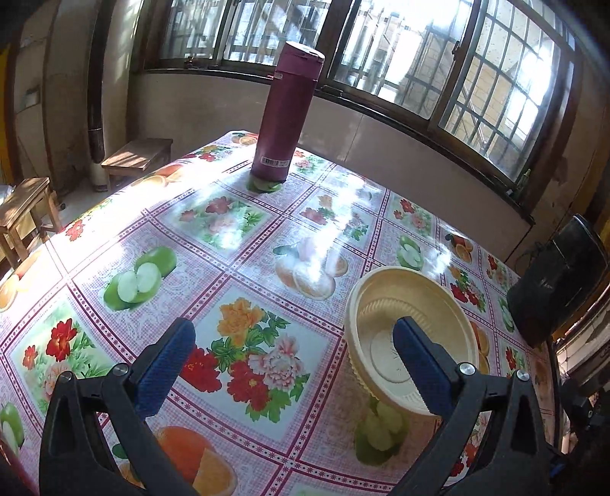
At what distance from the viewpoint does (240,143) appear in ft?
1.432

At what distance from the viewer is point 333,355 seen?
7.22 inches

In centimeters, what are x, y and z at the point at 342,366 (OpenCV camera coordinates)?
(4.2, 9.8, 17.7)

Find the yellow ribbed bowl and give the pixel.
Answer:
(380, 337)

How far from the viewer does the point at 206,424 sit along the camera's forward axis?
0.118 metres

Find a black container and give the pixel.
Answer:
(557, 279)

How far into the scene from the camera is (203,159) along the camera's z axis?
0.352m

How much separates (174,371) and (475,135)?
148.2 cm

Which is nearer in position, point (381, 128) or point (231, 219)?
point (231, 219)

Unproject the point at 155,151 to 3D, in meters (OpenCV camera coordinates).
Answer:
(-0.680, -0.488, 0.947)

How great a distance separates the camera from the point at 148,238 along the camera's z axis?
21.8 cm

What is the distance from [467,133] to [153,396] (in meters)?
1.469

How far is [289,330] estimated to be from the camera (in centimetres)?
19.2

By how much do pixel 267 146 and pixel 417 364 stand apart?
338 mm

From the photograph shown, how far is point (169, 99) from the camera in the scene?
1.146 m

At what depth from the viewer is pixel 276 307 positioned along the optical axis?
0.205 meters

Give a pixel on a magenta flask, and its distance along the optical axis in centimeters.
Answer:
[288,114], 29.7 centimeters

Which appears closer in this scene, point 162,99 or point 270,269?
point 270,269

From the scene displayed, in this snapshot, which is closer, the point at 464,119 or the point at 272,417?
the point at 272,417

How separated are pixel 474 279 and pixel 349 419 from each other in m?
0.352

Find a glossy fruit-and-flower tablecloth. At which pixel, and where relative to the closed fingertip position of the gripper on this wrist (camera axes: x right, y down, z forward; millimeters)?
(236, 237), offset (-63, -49, 126)
